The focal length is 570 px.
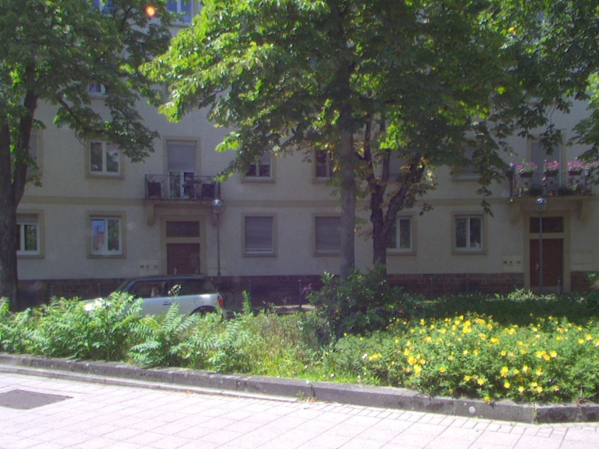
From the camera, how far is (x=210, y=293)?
1288 centimetres

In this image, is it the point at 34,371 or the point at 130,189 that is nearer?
the point at 34,371

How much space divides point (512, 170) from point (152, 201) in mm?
13488

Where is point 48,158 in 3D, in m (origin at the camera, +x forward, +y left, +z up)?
(21.92, 9.63, 2.41)

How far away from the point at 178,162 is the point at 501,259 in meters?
14.1

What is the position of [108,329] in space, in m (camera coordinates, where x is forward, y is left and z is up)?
(8.37, 2.87, -1.52)

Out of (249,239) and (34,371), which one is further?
(249,239)

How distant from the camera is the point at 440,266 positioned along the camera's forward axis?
79.5 feet

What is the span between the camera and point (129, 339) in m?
8.04

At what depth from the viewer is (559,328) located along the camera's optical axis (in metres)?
6.61

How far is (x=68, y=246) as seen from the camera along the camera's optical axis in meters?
21.9

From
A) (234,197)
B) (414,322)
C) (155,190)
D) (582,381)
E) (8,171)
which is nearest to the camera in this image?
(582,381)

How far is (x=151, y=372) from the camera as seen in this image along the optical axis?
7063 millimetres

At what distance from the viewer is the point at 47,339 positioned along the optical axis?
859 centimetres

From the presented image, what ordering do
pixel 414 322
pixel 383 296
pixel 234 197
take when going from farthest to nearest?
pixel 234 197 → pixel 383 296 → pixel 414 322

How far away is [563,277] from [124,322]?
67.3 ft

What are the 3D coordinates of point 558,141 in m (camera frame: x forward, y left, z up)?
(9.38, -4.20, 1.28)

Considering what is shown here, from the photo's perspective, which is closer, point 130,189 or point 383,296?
point 383,296

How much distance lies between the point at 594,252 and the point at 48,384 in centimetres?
2225

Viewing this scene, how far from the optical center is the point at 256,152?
929 centimetres

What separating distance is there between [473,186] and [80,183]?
52.9 ft

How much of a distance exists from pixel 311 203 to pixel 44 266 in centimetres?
1095

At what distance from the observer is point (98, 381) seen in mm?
7388
